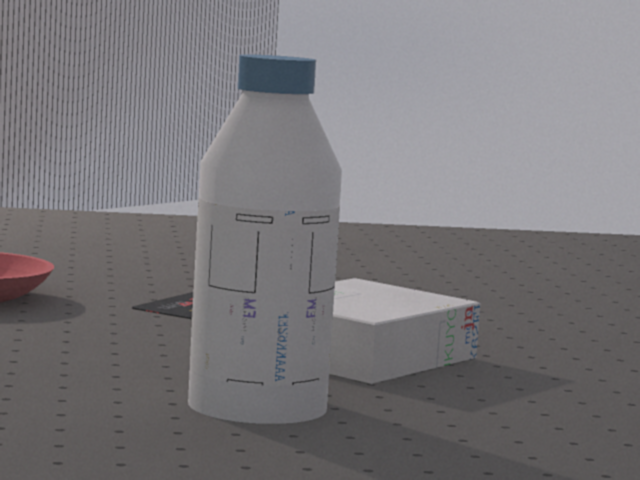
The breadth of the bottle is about 2.1 inches.
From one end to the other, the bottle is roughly 5.5 inches.
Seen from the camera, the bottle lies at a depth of 26.1 inches.
